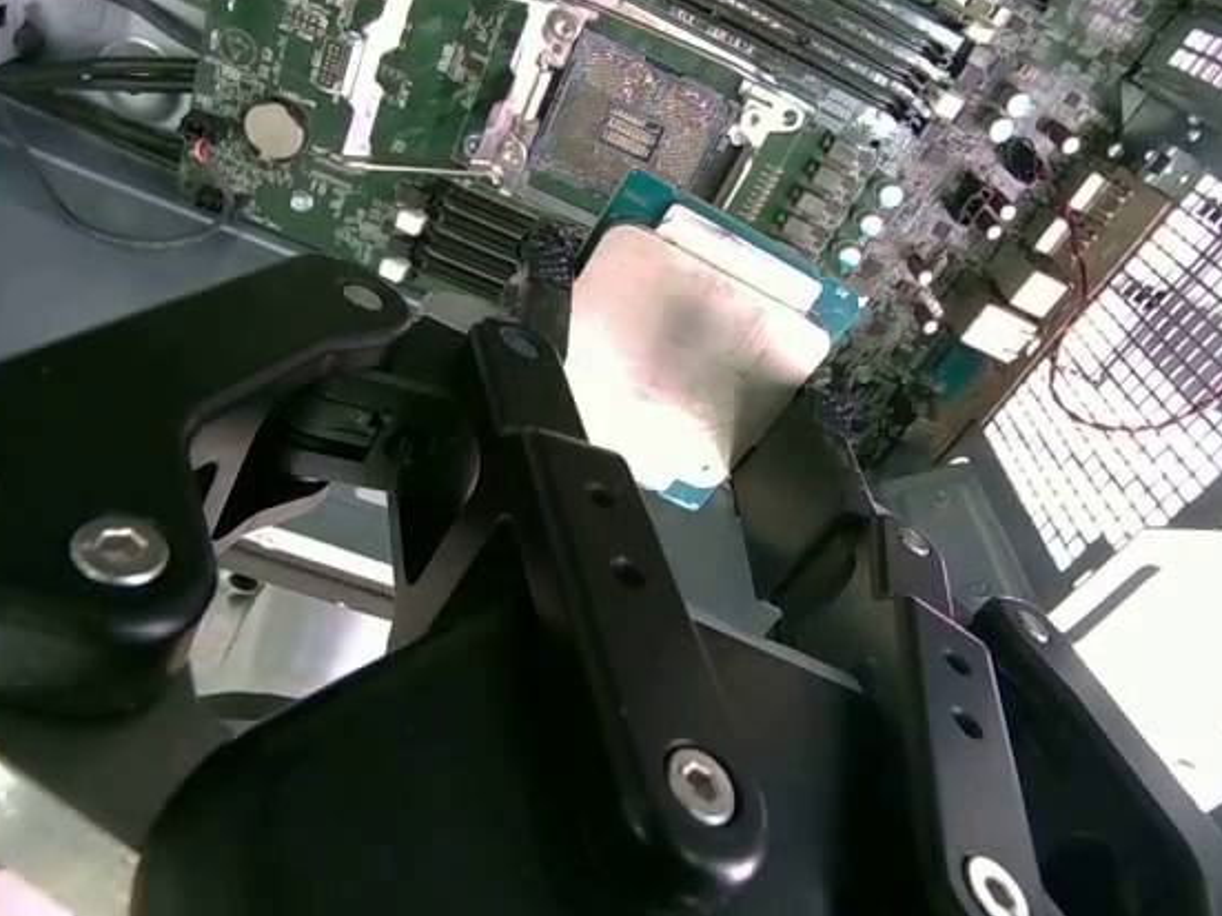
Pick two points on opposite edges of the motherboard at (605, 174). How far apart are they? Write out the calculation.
Real size ≈ 32.5 cm
Endpoints: (185, 174), (1105, 174)
Apparent size = 1105 - 185 = 920 px
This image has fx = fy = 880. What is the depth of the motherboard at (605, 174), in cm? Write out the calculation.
Depth = focal length * real size / apparent size = 880 * 32.5 / 920 = 31.1 cm
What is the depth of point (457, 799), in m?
0.062
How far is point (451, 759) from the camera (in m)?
0.065
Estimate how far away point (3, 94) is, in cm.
30.4
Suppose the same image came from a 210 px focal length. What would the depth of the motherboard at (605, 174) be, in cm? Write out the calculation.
Depth = focal length * real size / apparent size = 210 * 32.5 / 920 = 7.4 cm
